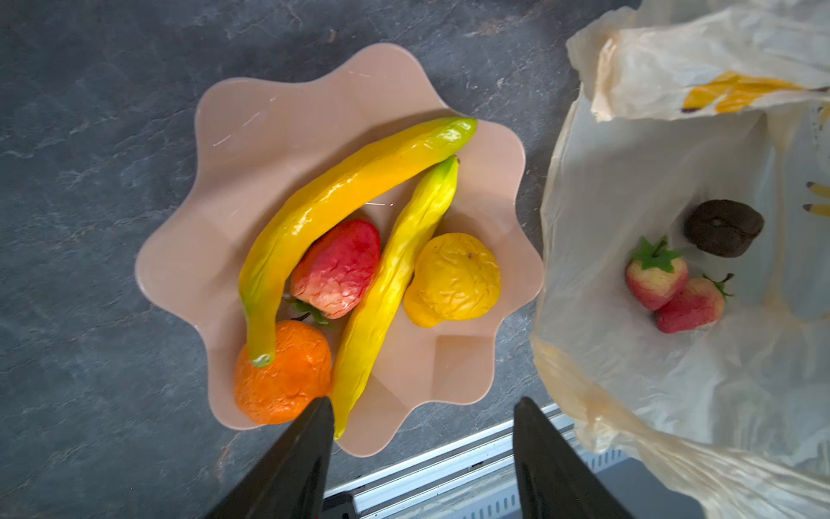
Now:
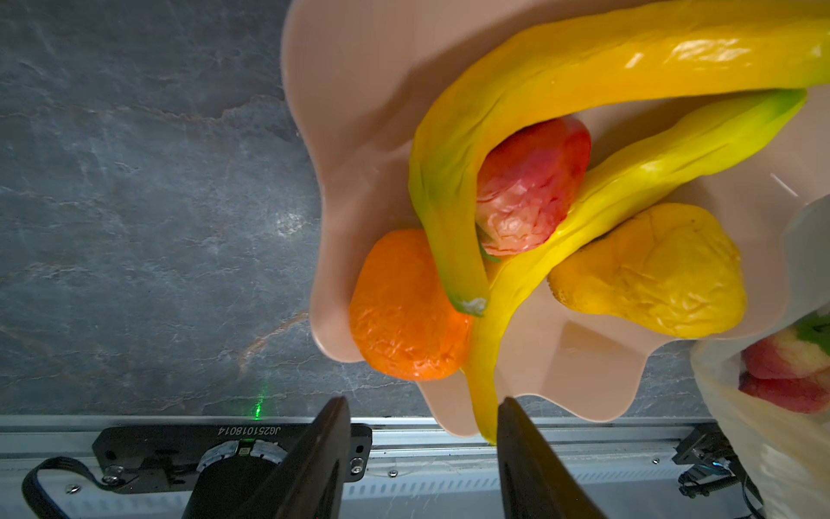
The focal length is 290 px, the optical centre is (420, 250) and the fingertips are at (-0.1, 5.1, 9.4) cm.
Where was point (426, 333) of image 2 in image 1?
[270, 386]
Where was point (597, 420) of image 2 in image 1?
[473, 401]
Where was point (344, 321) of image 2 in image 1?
[232, 401]
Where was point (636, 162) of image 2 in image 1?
[400, 224]
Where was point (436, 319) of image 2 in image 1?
[276, 375]
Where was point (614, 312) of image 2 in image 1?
[437, 318]
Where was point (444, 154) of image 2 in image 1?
[249, 285]
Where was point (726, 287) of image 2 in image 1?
[459, 279]
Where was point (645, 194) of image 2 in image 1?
[418, 238]
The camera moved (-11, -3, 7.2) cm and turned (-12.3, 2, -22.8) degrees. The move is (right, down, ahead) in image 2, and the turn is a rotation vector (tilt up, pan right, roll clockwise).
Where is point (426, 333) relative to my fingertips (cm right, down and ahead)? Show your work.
In image 1: (270, 386)
Lens distortion: small
Corrected for the turn = (270, 386) rotated by (12.3, -2, 22.8) degrees = (237, 253)
Disparity in x = 237 − 426 = -189 px
Pixels from centre = 237 − 420 = -183 px
Depth = (focal length × move right − pixels from centre × move ahead) / disparity = (290 × (-11) − (-183) × 7.2) / (-189) = (-3190 − (-1317.6)) / (-189) = -1872.4 / (-189) = 9.9 cm
Right of the camera ≈ 0.2 cm
Down from the camera ≈ 2.6 cm
Offset = (right, down, depth) − fingertips = (0.2, 2.6, 9.9) − (-0.1, 5.1, 9.4) = (0.3, -2.5, 0.5) cm
Is that point where the fingertips would close? no
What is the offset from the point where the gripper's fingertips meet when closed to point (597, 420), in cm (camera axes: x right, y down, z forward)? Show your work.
In image 1: (473, 401)
Lens distortion: small
Corrected for the turn = (473, 401) rotated by (12.3, -2, 22.8) degrees = (413, 336)
Disparity in x = 413 − 597 = -184 px
Pixels from centre = 413 − 420 = -7 px
Depth = (focal length × move right − pixels from centre × move ahead) / disparity = (290 × (-11) − (-7) × 7.2) / (-184) = (-3190 − (-50.4)) / (-184) = -3139.6 / (-184) = 17.1 cm
Right of the camera ≈ 10.4 cm
Down from the camera ≈ 9.3 cm
Offset = (right, down, depth) − fingertips = (10.4, 9.3, 17.1) − (-0.1, 5.1, 9.4) = (10.5, 4.2, 7.7) cm
Is that point where the fingertips would close? no
